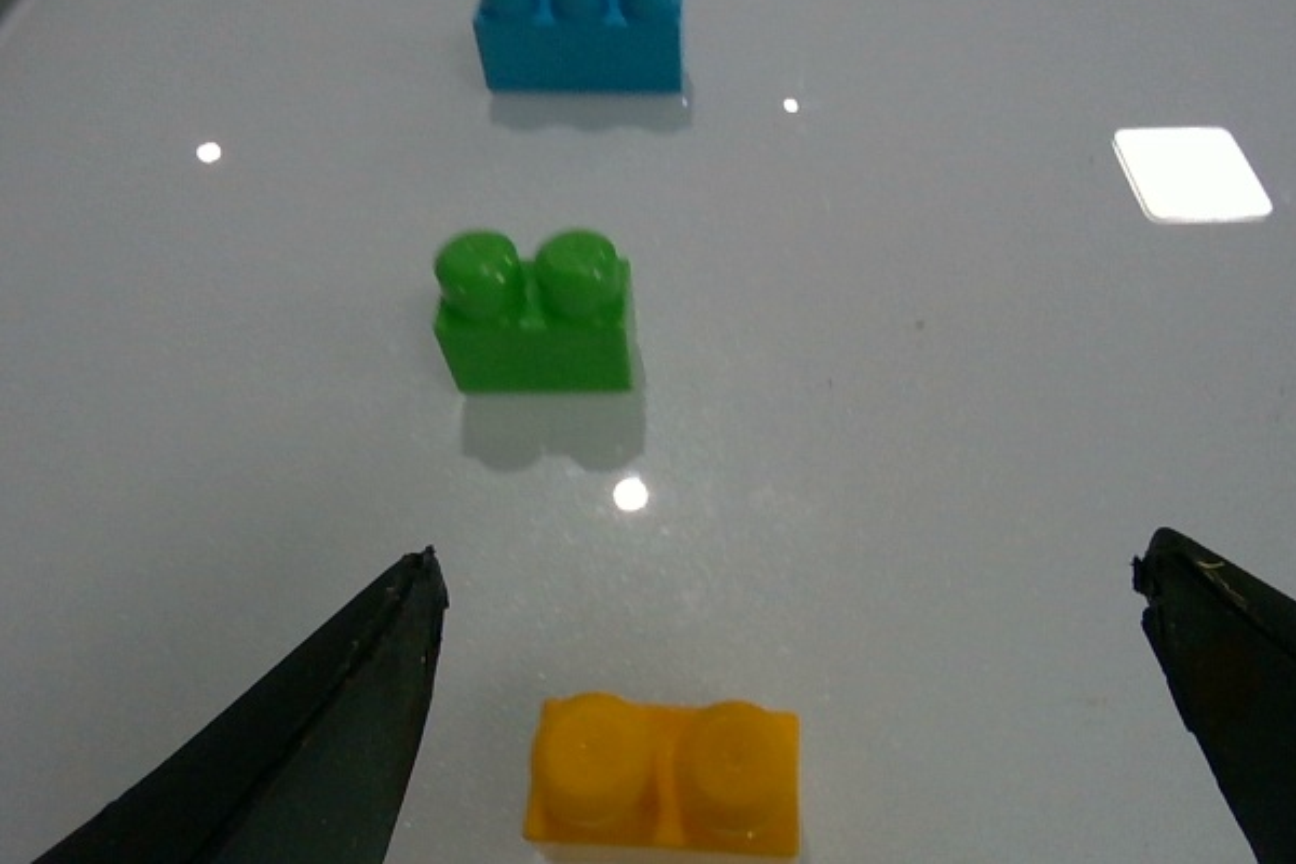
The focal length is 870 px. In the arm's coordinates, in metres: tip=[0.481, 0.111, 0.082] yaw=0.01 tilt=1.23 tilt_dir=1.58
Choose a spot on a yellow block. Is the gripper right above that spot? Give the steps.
Yellow block: pixel (666, 774)
Going straight down, the gripper lands at: (718, 780)
Gap right in the image: about -0.011 m
Gap up in the image: about 0.003 m
Image right, in the arm's axes = (cos(yaw), sin(yaw)) = (cos(0.01), sin(0.01)) = (1.000, 0.010)
Image up, in the arm's axes = (-sin(yaw), cos(yaw)) = (-0.010, 1.000)
Move = gap right * image right + gap up * image up = -0.011 * (1.000, 0.010) + 0.003 * (-0.010, 1.000) = (-0.011, 0.003) m
Goal = tip + move = (0.481, 0.111) + (-0.011, 0.003) = (0.470, 0.114) m
Distance to move = sqrt((-0.011)^2 + 0.003^2) = 0.011 m
Lined up (within 0.02 m)? 0.011 < 0.02, so yes
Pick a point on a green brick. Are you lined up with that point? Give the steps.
Green brick: pixel (534, 316)
Going straight down, the gripper lands at: (718, 780)
Gap right in the image: about -0.058 m
Gap up in the image: about 0.146 m
Image right, in the arm's axes = (cos(yaw), sin(yaw)) = (cos(0.01), sin(0.01)) = (1.000, 0.010)
Image up, in the arm's axes = (-sin(yaw), cos(yaw)) = (-0.010, 1.000)
Move = gap right * image right + gap up * image up = -0.058 * (1.000, 0.010) + 0.146 * (-0.010, 1.000) = (-0.059, 0.145) m
Goal = tip + move = (0.481, 0.111) + (-0.059, 0.145) = (0.422, 0.256) m
Distance to move = sqrt((-0.059)^2 + 0.145^2) = 0.157 m
Lined up (within 0.02 m)? 0.157 >= 0.02, so no
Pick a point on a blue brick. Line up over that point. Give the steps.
Blue brick: pixel (577, 22)
Going straight down, the gripper lands at: (718, 780)
Gap right in the image: about -0.059 m
Gap up in the image: about 0.323 m
Image right, in the arm's axes = (cos(yaw), sin(yaw)) = (cos(0.01), sin(0.01)) = (1.000, 0.010)
Image up, in the arm's axes = (-sin(yaw), cos(yaw)) = (-0.010, 1.000)
Move = gap right * image right + gap up * image up = -0.059 * (1.000, 0.010) + 0.323 * (-0.010, 1.000) = (-0.062, 0.322) m
Goal = tip + move = (0.481, 0.111) + (-0.062, 0.322) = (0.419, 0.433) m
Distance to move = sqrt((-0.062)^2 + 0.322^2) = 0.328 m
Lined up to begin with (within 0.02 m)? 0.328 >= 0.02, so no
